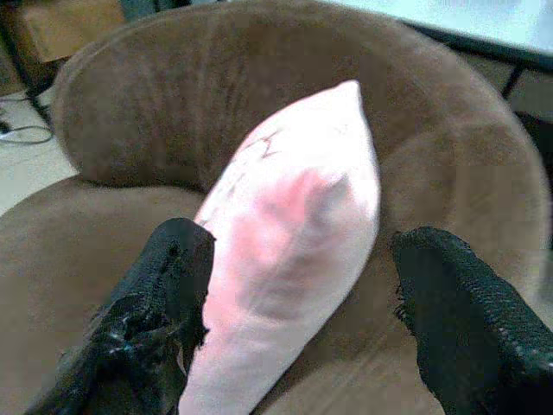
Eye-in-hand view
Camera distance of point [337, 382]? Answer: ~10.1 inches
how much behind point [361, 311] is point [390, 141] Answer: ~4.6 inches
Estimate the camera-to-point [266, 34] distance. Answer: ~22.2 inches
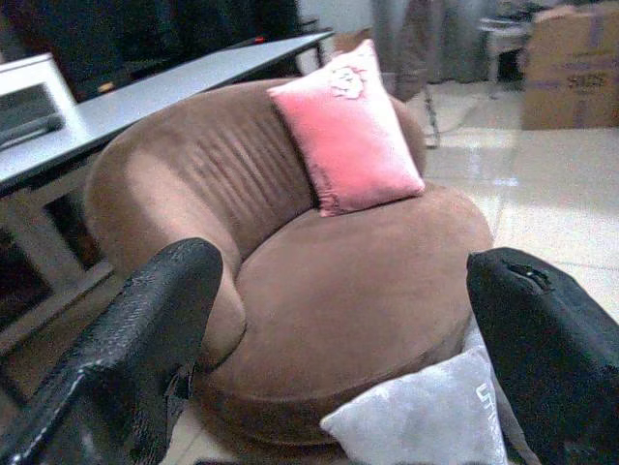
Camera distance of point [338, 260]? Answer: ~32.6 inches
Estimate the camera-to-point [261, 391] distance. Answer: ~26.5 inches
